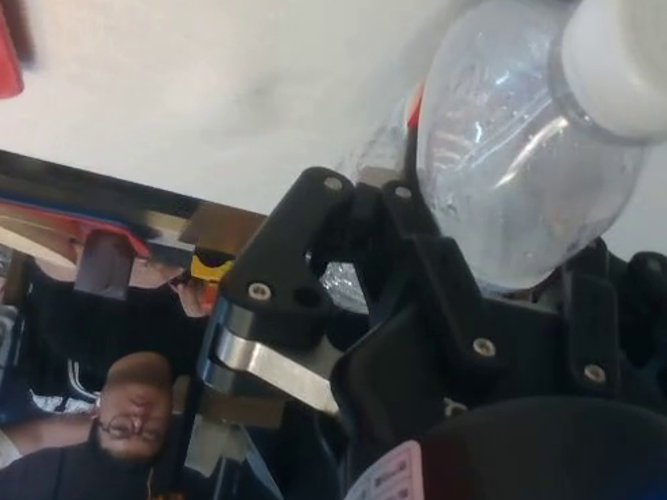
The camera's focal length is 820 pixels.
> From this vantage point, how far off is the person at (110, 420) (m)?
1.95 meters
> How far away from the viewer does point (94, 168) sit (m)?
0.65 meters
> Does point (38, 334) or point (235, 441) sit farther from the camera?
point (235, 441)
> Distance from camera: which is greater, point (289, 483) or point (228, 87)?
point (289, 483)
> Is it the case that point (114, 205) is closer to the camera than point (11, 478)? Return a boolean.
true
